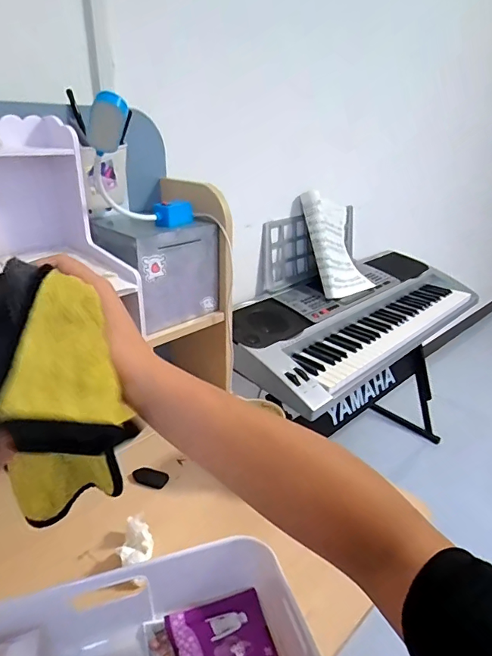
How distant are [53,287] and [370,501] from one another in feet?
0.849

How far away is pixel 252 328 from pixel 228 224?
402mm

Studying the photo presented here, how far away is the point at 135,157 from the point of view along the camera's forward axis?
724 mm

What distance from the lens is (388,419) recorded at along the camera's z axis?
72.91 inches

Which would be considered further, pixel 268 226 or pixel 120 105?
pixel 268 226

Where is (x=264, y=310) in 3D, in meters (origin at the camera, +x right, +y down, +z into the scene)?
(0.048, -0.044, 1.135)

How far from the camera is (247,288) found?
4.173 feet

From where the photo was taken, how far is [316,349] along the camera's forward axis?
109.6cm

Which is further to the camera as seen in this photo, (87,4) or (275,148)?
(275,148)

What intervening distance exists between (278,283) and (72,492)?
3.332ft

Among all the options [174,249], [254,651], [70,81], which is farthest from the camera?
[70,81]

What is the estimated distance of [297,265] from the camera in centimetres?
134.1

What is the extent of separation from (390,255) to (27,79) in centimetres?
132.3

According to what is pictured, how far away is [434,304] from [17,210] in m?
1.286

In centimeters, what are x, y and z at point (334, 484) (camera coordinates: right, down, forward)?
(6.2, 11.0, 30.7)

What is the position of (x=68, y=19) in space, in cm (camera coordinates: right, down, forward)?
(-31.0, -53.8, 76.4)

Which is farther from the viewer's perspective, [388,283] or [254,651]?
[388,283]

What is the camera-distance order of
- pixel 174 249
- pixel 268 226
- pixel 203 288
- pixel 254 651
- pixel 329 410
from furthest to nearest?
pixel 329 410, pixel 268 226, pixel 203 288, pixel 174 249, pixel 254 651

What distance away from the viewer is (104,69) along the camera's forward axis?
2.599 ft

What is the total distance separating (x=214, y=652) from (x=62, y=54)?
3.043 ft

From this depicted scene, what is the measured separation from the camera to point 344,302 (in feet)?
4.240

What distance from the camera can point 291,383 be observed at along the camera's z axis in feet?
3.127

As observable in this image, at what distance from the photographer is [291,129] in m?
1.292
